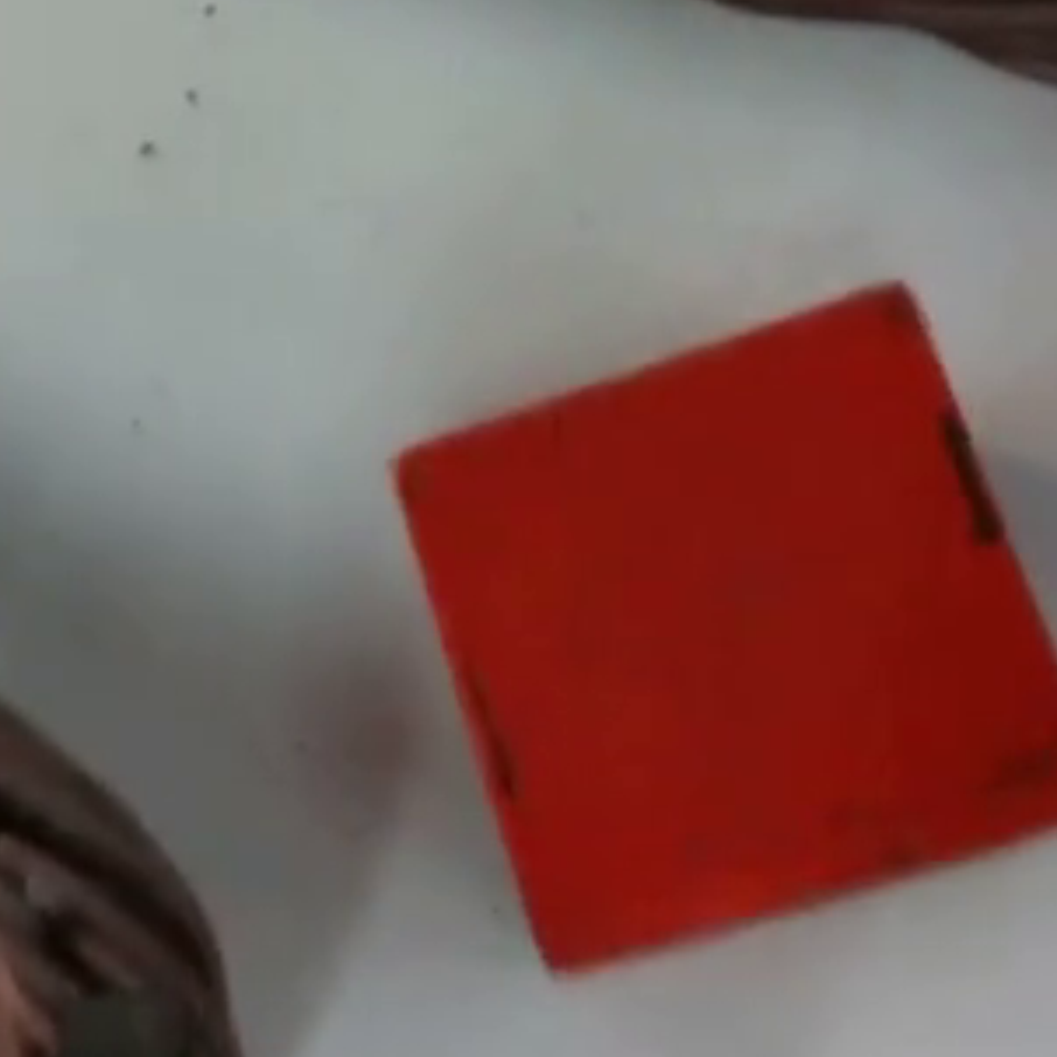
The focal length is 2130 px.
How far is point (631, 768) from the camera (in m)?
0.185
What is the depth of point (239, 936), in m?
0.237
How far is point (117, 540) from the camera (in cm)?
24.9
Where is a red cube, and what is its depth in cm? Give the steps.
Location: (757, 670)
Opposite edges: (471, 727), (1007, 542)
Apparent size = √((1007 − 471)² + (727 − 542)²) = 567 px
Physical size ≈ 4.8 cm
Distance = focal length × physical size ÷ apparent size = 2130 × 4.8 ÷ 567 = 18.0 cm
